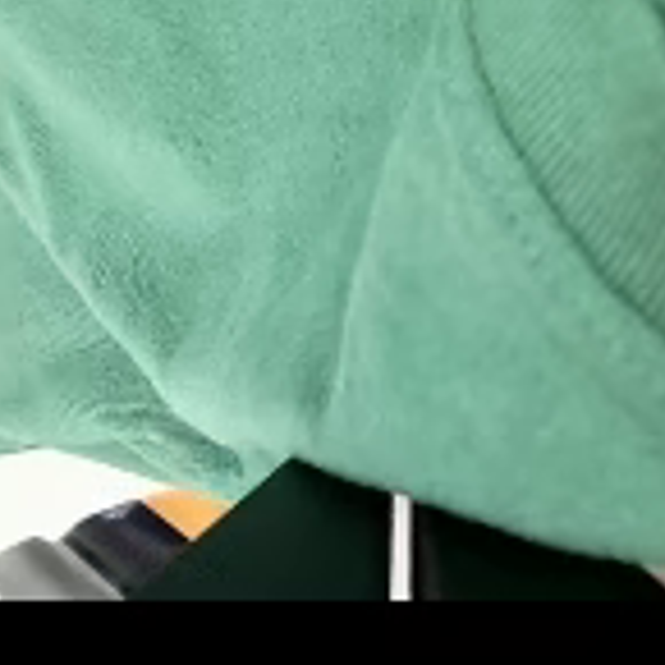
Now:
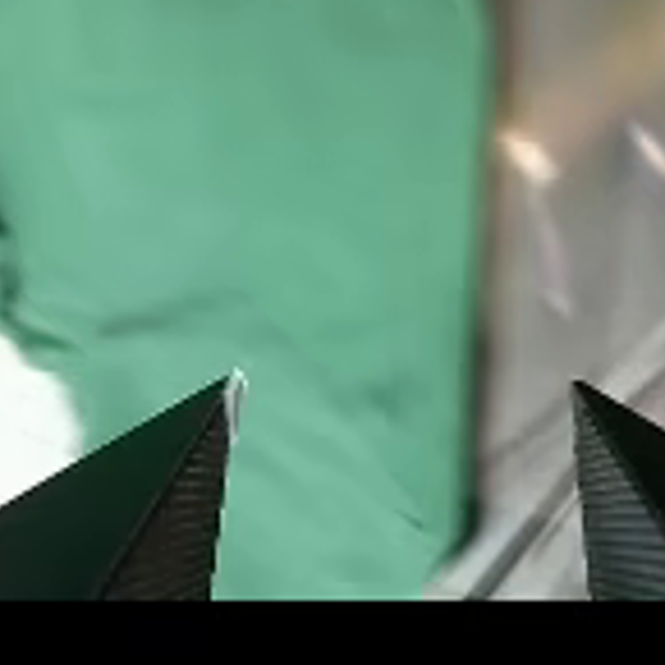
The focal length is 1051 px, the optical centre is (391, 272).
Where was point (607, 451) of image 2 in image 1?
on the gripper
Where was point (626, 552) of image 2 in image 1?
on the gripper
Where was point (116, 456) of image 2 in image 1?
on the gripper
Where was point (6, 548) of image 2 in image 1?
on the gripper
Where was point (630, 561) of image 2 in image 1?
on the gripper
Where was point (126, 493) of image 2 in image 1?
on the gripper
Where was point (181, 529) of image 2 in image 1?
on the gripper
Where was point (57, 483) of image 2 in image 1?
on the gripper
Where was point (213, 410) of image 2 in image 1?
on the gripper
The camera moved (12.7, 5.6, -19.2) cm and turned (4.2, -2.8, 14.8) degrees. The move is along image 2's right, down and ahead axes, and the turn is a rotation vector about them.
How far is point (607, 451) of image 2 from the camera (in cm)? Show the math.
Same point in image 1: it moves with the camera, so can't triangulate
Estimated depth ≈ 17.1 cm
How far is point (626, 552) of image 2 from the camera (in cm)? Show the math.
Same point in image 1: it moves with the camera, so can't triangulate
Estimated depth ≈ 16.5 cm
